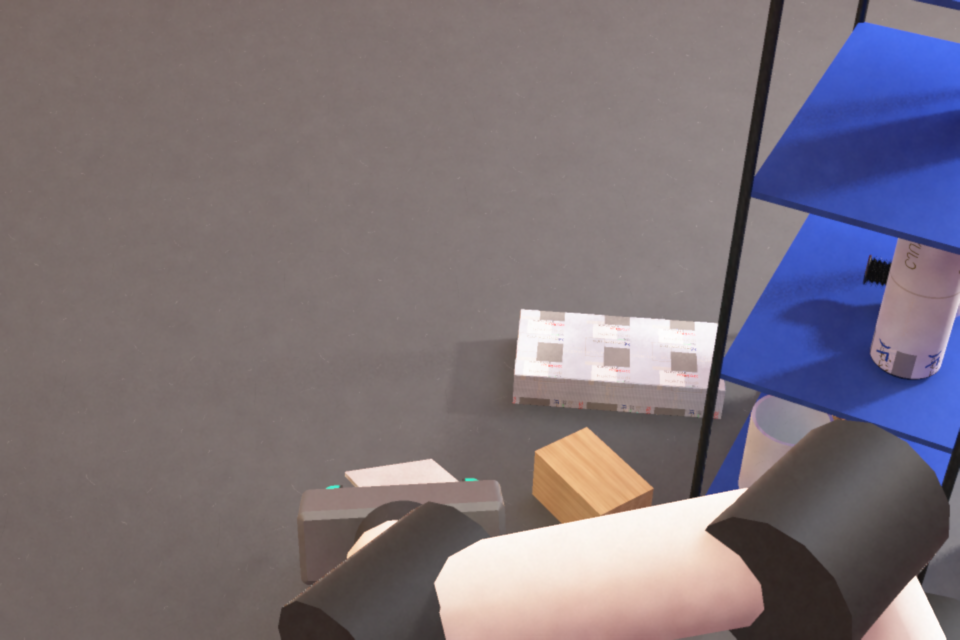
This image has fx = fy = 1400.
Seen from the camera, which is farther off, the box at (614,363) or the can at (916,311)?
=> box
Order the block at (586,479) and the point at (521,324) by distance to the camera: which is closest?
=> block at (586,479)
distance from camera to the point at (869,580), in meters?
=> 0.73
